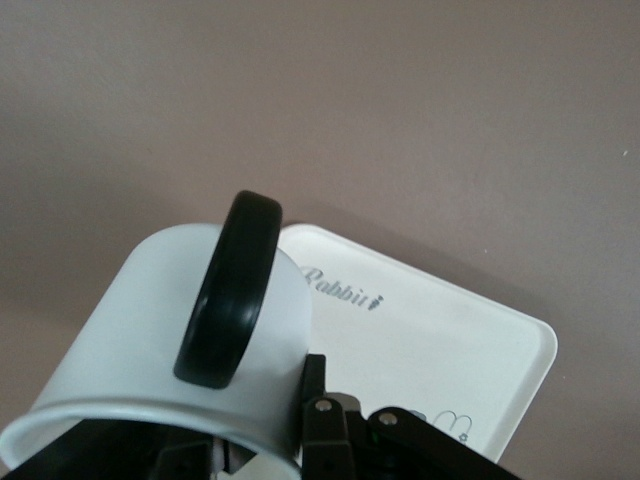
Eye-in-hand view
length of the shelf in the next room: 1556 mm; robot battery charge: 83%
How far do you reckon the cup seen at 151,320 is from the tray seen at 430,341? Use inches. Leave out the unit.
12.1

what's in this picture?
a gripper is at a white cup with a black handle, next to a white tray with some printing on it, on a plain brownish surface.

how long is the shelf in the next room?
1556 mm

Where along the depth axis is the tray seen at 430,341, counting from the camera? Use inches. Leave out the unit.
14.5

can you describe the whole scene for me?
a white cup with a dark handle is tipped over at the lower left, with black gripper parts at its rim. behind it is a white rounded tray with grey lettering and a small line drawing. the rest is a plain greyish brown surface.

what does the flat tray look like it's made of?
it looks like it's made of smooth white plastic.

